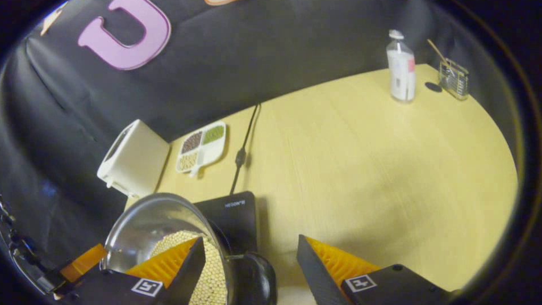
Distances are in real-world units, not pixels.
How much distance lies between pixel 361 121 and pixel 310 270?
1.093 feet

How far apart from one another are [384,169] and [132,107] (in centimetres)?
66.0

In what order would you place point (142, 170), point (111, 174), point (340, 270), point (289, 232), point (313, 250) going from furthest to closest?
1. point (142, 170)
2. point (111, 174)
3. point (289, 232)
4. point (313, 250)
5. point (340, 270)

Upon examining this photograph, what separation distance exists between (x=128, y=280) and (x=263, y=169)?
0.310 m

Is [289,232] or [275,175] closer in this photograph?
[289,232]

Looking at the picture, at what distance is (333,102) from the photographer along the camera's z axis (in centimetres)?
41.3

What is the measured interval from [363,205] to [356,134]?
157 millimetres

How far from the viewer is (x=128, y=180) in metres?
0.359

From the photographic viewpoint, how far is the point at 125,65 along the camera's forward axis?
0.317 m

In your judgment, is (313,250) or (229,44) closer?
(313,250)

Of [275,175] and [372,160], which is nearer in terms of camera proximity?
[372,160]

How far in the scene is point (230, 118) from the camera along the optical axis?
0.519 metres

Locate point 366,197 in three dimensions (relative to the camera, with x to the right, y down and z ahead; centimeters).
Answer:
(14.5, 7.4, 24.0)

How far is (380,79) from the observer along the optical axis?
1.348ft

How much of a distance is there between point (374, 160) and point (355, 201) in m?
0.089

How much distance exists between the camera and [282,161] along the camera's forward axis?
0.348 meters

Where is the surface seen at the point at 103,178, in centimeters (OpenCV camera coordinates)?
(-42.5, 6.6, 31.5)

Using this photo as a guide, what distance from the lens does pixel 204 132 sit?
49.5 cm

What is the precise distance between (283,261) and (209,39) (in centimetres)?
50.4

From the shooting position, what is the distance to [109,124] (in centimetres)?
44.5

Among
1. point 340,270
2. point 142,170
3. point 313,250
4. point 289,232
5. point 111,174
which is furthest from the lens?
point 142,170

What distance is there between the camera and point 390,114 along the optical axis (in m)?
0.324

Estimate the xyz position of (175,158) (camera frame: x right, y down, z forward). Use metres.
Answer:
(-0.284, 0.016, 0.492)
